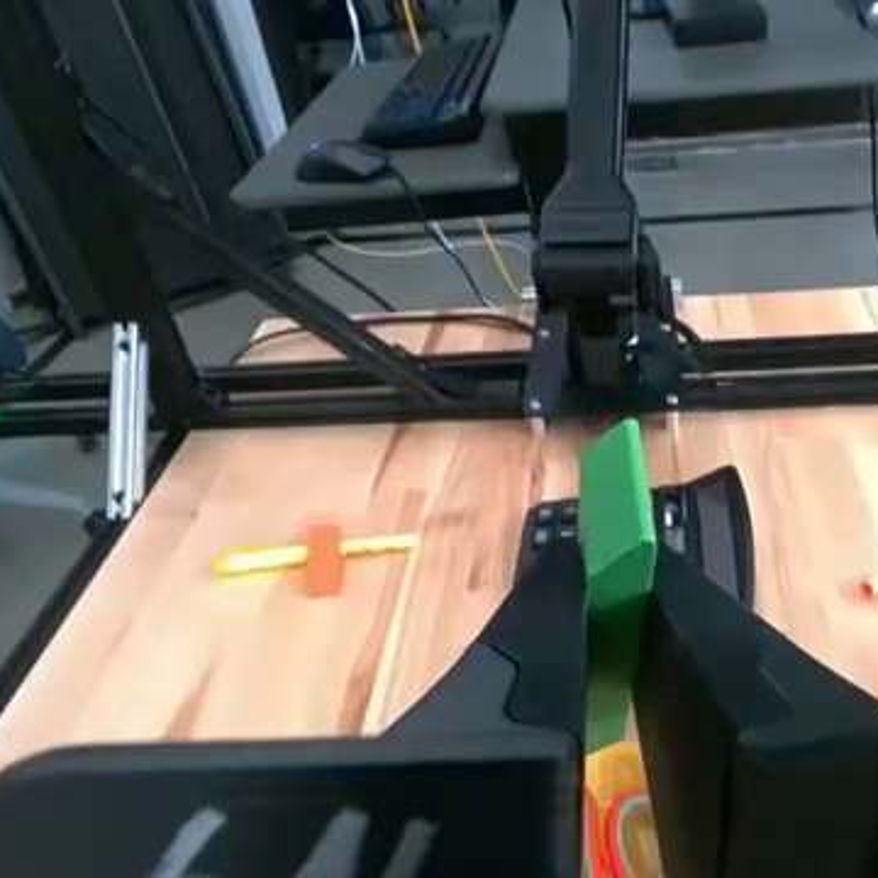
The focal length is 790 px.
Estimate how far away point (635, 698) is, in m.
0.09
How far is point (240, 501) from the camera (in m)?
0.60
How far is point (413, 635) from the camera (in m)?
0.48
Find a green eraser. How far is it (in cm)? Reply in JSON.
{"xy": [615, 532], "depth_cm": 9.2}
